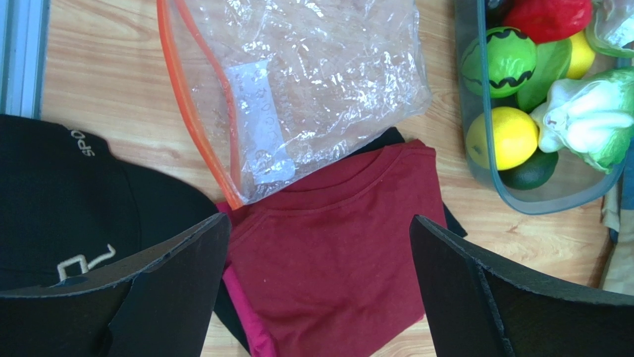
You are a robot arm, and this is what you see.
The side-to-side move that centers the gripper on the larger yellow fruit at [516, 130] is 22.9 cm to the right.
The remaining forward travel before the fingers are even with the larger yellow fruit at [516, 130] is 20.9 cm.
